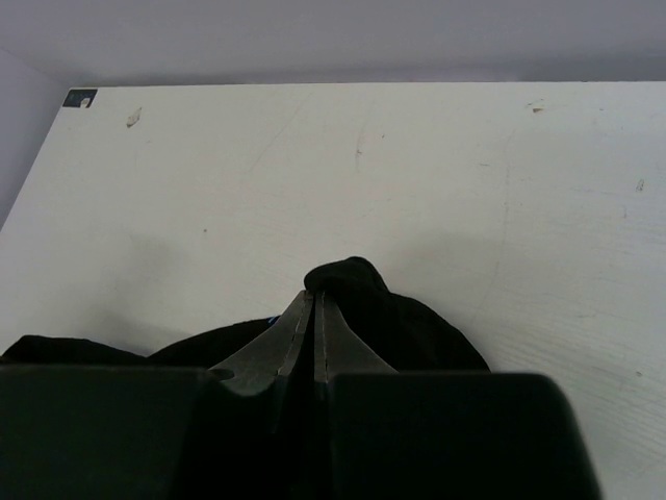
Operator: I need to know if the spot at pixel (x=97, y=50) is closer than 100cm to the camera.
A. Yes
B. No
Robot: A. Yes
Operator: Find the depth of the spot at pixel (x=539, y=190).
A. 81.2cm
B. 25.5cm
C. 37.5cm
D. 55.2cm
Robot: B. 25.5cm
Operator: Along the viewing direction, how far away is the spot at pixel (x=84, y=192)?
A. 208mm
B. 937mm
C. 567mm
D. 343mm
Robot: C. 567mm
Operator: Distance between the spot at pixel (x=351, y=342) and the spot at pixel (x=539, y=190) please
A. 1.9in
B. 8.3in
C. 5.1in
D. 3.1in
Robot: B. 8.3in
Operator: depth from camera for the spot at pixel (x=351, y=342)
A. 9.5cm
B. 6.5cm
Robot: A. 9.5cm
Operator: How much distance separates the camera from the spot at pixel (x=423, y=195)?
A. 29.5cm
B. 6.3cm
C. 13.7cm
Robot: A. 29.5cm
